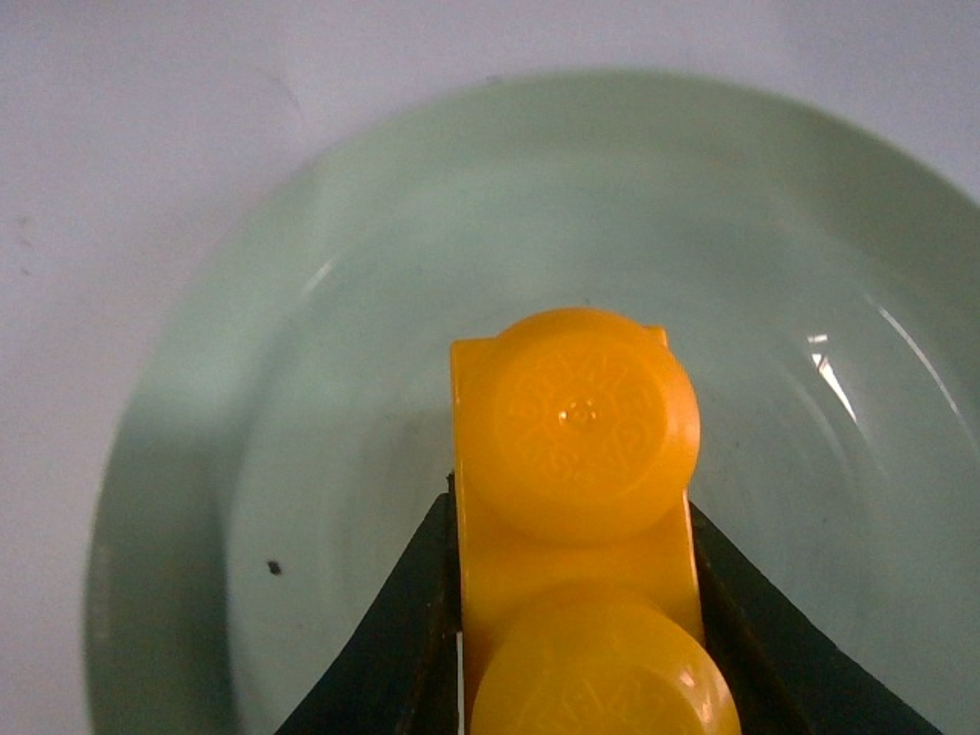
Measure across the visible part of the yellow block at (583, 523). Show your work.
Real size ~ 2.8 cm
Edge pixels: (459, 529), (689, 519)
Size in pixels = sqrt((689 - 459)**2 + (529 - 519)**2) = 230 px
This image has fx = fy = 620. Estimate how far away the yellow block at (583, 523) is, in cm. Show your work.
Distance = focal length * real size / size in pixels = 620 * 2.8 / 230 = 7.5 cm
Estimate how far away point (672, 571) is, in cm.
7.5
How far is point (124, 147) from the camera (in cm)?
15.7
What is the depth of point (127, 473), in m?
0.118
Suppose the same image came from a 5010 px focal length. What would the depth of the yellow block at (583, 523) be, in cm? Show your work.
Distance = focal length * real size / size in pixels = 5010 * 2.8 / 230 = 61.0 cm
